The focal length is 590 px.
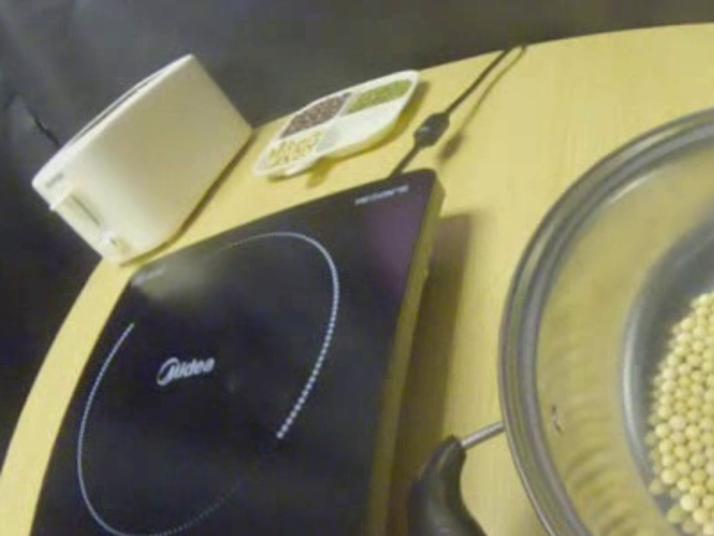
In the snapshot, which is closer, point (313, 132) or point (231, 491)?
point (231, 491)

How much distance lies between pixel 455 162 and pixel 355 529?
33.2 centimetres

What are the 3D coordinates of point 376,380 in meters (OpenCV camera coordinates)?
(0.008, 0.050, 0.229)

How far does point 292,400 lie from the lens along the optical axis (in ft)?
0.801

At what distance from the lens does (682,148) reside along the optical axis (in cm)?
22.1

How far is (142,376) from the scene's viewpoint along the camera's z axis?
1.075 ft

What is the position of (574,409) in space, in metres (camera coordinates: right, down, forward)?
(0.073, 0.054, 0.179)

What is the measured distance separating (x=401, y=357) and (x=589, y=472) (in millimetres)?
105

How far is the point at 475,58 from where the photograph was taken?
1.969 ft

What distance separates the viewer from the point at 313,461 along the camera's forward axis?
0.214 meters

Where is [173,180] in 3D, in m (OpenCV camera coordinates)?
(-0.198, -0.111, 0.580)

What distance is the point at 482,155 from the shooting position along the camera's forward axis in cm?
43.3

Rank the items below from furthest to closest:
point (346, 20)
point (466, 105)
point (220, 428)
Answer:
point (346, 20) > point (466, 105) > point (220, 428)

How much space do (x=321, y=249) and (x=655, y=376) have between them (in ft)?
0.618

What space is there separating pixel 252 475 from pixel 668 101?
399 mm

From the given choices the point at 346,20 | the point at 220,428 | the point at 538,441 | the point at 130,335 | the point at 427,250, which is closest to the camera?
the point at 538,441

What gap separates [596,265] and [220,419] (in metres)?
0.184

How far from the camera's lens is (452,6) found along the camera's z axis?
1.842 ft

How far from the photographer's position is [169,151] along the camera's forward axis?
0.579 metres

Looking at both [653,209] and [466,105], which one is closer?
[653,209]

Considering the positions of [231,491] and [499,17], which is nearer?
[231,491]

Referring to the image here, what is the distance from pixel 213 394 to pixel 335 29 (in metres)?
0.499

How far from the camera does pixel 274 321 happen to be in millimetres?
292
